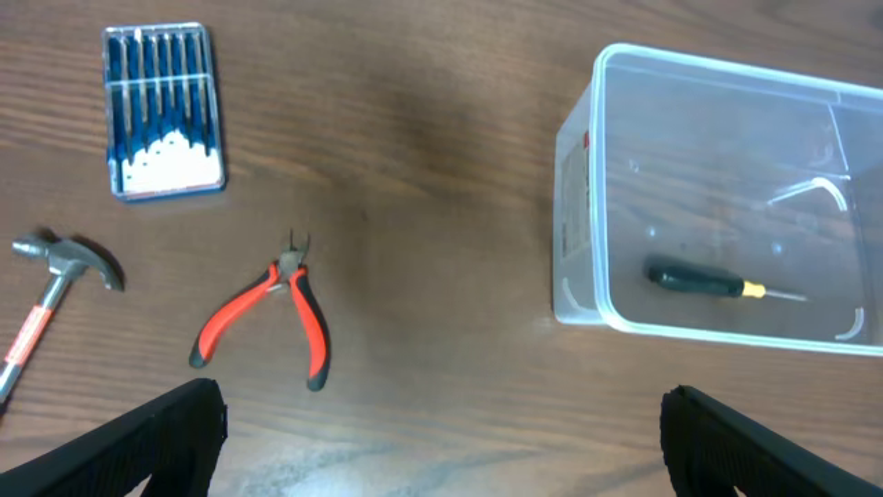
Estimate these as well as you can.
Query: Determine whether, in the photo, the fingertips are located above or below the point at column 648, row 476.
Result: above
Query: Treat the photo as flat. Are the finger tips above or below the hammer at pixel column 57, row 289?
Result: below
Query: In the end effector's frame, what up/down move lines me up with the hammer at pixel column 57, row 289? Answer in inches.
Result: down by 3.0 in
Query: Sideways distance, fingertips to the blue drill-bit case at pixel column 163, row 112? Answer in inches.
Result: left by 8.1 in
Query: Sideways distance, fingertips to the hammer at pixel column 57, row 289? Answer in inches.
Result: left by 9.9 in
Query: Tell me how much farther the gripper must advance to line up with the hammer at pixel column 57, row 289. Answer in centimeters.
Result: approx. 17.4 cm
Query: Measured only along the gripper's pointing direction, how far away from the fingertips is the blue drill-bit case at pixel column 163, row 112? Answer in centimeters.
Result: approx. 26.3 cm
